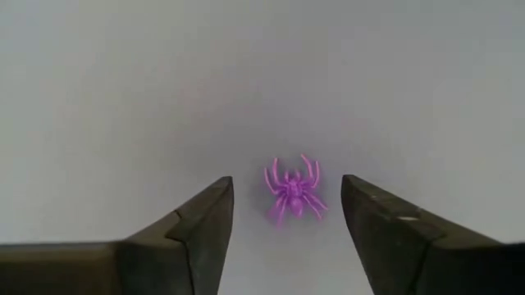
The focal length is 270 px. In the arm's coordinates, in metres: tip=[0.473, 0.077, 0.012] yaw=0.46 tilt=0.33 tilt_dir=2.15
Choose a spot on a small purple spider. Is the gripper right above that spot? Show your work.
Small purple spider: at (293, 195)
Where the gripper would land: (286, 187)
Error right in the picture ≈ 0.004 m
Error up in the picture ≈ -0.003 m
Picture right, in the arm's axes = (cos(yaw), sin(yaw)) = (cos(0.46), sin(0.46)) = (0.896, 0.444)
Picture up, in the arm's axes = (-sin(yaw), cos(yaw)) = (-0.444, 0.896)
Move = error right × picture right + error up × picture up = 0.004 × (0.896, 0.444) + (-0.003) × (-0.444, 0.896) = (0.005, -0.001) m
New position = tip + move = (0.473, 0.077) + (0.005, -0.001) = (0.478, 0.076) m
Length of the move = √(0.005² + (-0.001)²) = 0.005 m
Lined up (within 0.02 m)? 0.005 < 0.02, so yes
